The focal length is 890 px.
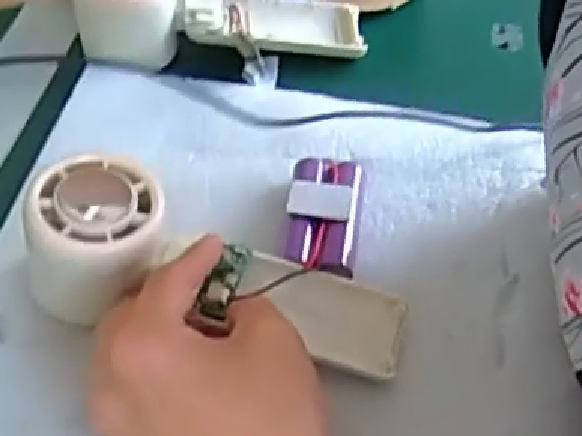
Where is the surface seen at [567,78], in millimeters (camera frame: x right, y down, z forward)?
(93, -47, 295)

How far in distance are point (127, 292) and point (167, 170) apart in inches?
3.84

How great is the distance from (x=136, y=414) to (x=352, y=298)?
126 millimetres

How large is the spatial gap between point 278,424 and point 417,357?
0.103 m

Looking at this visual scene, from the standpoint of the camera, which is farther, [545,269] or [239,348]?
[545,269]

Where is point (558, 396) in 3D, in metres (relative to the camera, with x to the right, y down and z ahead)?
(0.111, 0.074, 0.365)

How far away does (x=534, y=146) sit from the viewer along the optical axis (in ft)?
1.543

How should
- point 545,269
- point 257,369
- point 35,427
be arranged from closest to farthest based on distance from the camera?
1. point 257,369
2. point 35,427
3. point 545,269

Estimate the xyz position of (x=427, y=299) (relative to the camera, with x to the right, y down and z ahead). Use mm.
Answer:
(62, 37, 398)

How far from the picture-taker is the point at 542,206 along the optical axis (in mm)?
435

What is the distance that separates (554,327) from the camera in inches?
15.10

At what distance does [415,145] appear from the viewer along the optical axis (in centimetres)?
46.6

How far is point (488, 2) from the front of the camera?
1.854 feet

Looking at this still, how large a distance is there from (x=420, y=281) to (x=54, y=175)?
0.549 ft

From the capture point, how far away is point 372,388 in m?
0.368

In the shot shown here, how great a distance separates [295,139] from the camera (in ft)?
1.514

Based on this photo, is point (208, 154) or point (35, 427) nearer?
point (35, 427)

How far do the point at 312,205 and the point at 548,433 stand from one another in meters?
0.145

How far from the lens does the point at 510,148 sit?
0.470 meters

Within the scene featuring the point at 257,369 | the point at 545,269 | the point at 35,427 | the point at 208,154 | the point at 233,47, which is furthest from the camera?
the point at 233,47

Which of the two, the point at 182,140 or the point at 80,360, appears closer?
the point at 80,360

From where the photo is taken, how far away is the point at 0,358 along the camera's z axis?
14.65 inches

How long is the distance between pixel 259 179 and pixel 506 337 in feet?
0.482
